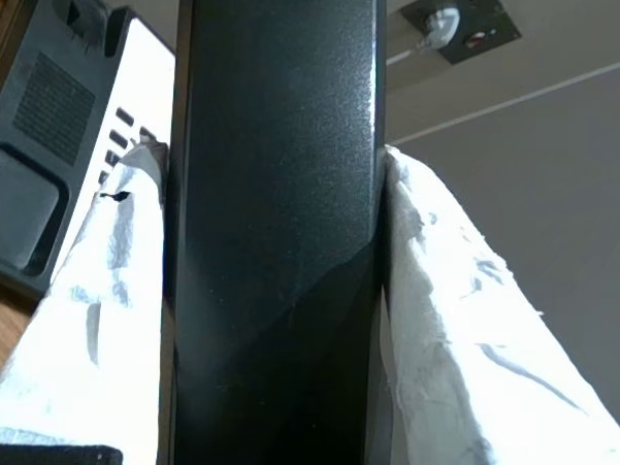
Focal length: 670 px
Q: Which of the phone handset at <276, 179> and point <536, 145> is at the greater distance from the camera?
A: That's point <536, 145>.
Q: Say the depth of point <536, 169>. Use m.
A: Estimated at 0.954 m.
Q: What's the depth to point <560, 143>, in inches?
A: About 37.2 in from the camera.
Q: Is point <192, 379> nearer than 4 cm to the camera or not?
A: no
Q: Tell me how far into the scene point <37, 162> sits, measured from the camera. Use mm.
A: About 364 mm from the camera.
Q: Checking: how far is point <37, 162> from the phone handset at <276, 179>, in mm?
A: Best guess: 304 mm.
